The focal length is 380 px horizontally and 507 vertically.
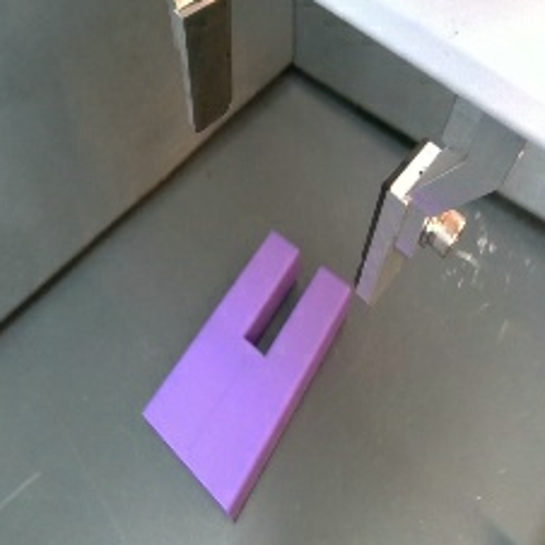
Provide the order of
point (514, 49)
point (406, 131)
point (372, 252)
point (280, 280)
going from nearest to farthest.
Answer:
point (514, 49) < point (372, 252) < point (280, 280) < point (406, 131)

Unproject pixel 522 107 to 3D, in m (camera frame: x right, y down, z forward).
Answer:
(0.041, -0.021, 0.063)

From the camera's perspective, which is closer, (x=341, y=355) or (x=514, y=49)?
(x=514, y=49)

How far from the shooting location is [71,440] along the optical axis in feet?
0.605

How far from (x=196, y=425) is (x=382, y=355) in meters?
0.100

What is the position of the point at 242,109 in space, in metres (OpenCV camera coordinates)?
(-0.024, -0.097, 0.298)

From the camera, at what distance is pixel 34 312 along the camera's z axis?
0.712ft

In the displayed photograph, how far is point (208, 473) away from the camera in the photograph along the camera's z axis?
15.8 cm

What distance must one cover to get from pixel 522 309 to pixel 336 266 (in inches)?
4.07

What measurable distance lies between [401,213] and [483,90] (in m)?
0.044

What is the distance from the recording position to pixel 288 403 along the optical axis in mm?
173

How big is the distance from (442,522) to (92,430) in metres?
0.167

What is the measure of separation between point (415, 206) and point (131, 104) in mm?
199

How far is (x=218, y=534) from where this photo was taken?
0.166 meters

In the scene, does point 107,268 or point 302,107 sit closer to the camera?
point 107,268

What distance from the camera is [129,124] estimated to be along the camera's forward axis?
0.239m

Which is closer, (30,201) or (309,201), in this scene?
(30,201)

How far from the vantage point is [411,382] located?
0.197m

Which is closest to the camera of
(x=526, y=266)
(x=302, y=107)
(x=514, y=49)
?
(x=514, y=49)

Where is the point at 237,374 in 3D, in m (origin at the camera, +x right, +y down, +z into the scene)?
(-0.016, 0.036, 0.178)

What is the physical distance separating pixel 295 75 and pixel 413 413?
223mm

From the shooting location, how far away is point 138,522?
6.62 inches

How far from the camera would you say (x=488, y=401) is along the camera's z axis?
0.629 ft
